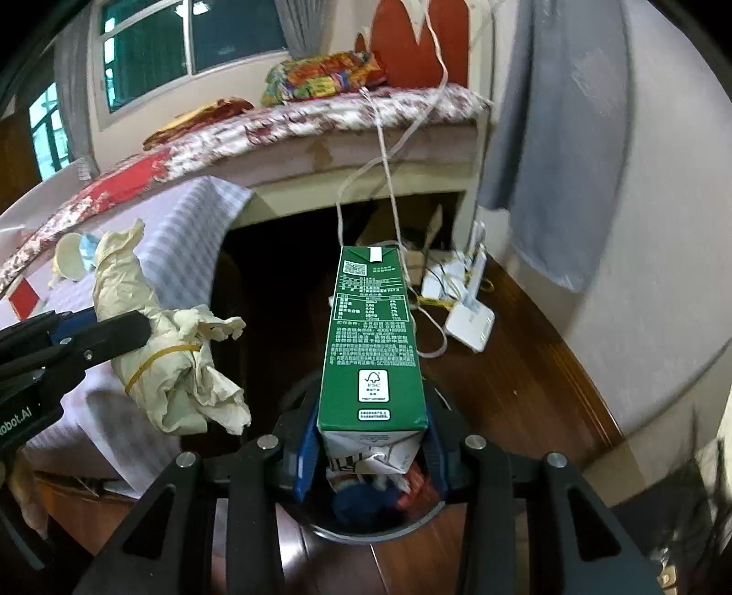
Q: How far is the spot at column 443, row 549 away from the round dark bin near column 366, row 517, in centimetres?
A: Approx. 19.1 cm.
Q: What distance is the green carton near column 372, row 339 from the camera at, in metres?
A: Approx. 0.119 m.
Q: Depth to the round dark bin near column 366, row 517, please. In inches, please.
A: Approx. 13.6 in.
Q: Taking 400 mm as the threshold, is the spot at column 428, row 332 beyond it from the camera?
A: Yes.
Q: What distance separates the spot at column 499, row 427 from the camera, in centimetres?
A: Approx. 53.5 cm.
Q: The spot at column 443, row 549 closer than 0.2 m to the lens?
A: No.
